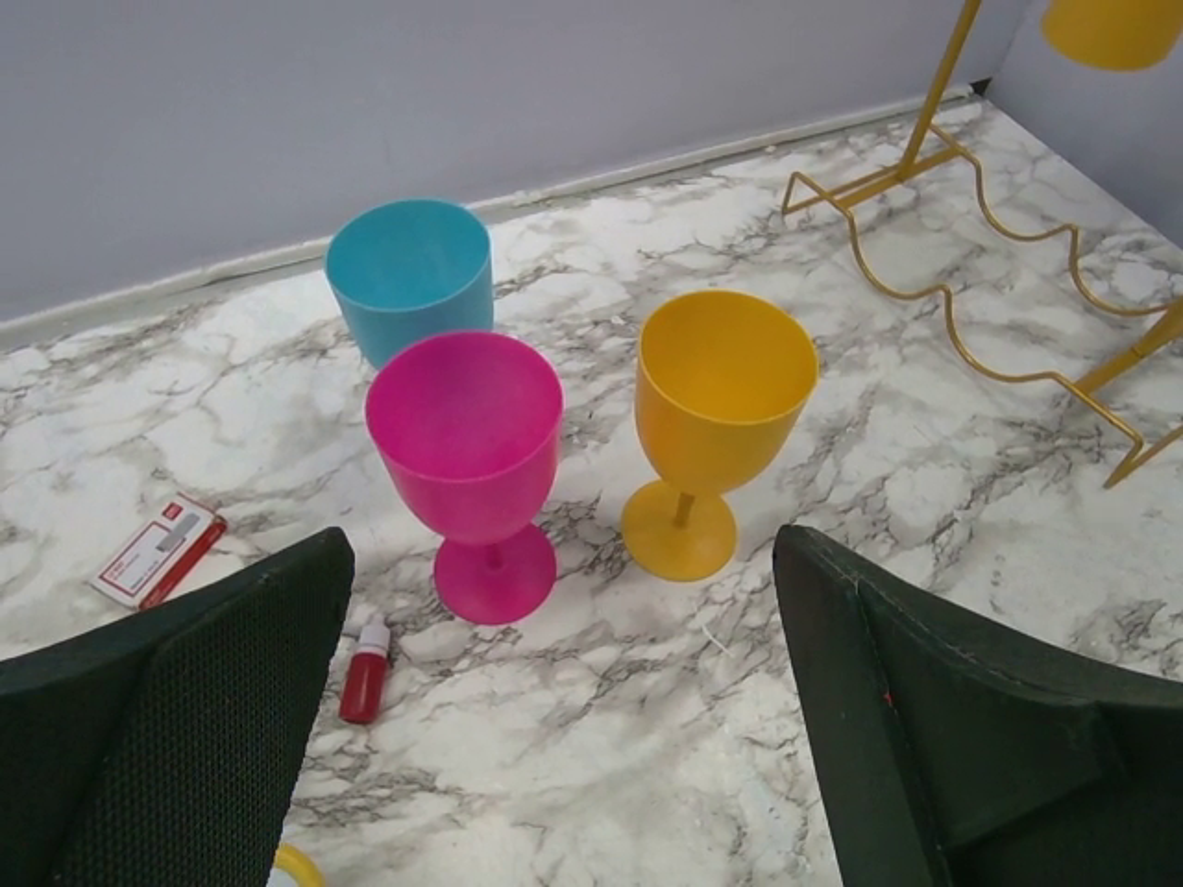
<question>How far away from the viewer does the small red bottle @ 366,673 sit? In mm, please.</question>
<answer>From the viewpoint of this photo, the small red bottle @ 366,673 is 389 mm away.</answer>
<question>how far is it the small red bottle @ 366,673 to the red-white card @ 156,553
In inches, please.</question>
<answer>As the crow flies, the small red bottle @ 366,673 to the red-white card @ 156,553 is 6.1 in.</answer>
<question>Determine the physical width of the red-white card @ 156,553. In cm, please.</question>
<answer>To grasp the red-white card @ 156,553, the gripper must open about 3.9 cm.</answer>
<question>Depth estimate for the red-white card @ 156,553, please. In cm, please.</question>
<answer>The red-white card @ 156,553 has a depth from the camera of 42.6 cm.</answer>
